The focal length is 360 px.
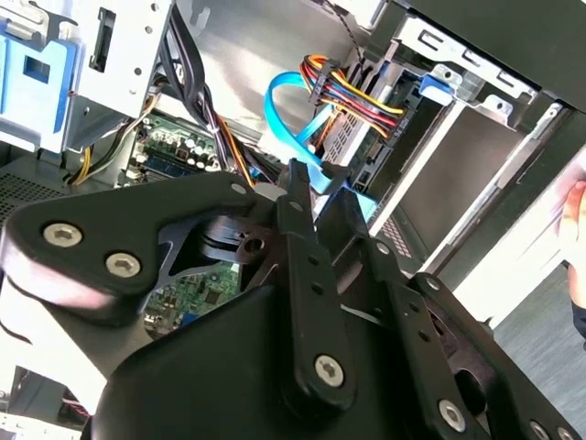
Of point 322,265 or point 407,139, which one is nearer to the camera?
point 322,265

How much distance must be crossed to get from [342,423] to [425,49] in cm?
16.9

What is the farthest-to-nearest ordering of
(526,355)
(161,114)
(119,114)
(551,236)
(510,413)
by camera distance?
1. (526,355)
2. (551,236)
3. (161,114)
4. (119,114)
5. (510,413)

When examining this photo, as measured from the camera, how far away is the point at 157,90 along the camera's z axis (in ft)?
0.98

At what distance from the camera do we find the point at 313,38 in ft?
1.05

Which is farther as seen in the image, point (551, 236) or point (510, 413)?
point (551, 236)

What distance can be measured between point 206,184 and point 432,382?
0.07m

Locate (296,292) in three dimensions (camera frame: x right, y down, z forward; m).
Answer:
(0.001, 0.016, 0.079)

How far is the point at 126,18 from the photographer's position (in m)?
0.17

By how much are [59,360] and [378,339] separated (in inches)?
2.65

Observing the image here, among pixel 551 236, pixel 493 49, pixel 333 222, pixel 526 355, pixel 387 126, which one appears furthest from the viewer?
pixel 526 355

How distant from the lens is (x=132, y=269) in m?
0.07

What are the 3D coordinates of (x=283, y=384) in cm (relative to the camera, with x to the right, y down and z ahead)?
(-0.2, 2.9, 6.4)

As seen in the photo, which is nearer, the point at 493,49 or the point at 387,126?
the point at 493,49

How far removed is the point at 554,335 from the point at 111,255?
2151 mm

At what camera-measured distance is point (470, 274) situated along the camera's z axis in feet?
0.77

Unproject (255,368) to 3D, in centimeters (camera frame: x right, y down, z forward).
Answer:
(-0.7, 2.7, 6.6)

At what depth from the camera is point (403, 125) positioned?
19.5cm

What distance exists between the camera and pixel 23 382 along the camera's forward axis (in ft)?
1.04

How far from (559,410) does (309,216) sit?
2.63 m

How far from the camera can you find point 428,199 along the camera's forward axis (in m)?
0.30

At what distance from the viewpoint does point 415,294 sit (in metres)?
0.10
